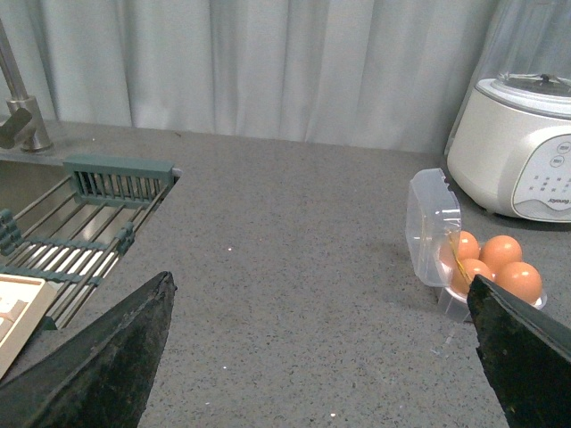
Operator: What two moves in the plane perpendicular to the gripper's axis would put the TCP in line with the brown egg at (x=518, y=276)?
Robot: Right: 21.9cm; down: 15.4cm.
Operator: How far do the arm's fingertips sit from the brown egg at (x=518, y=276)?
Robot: Roughly 32.9cm.
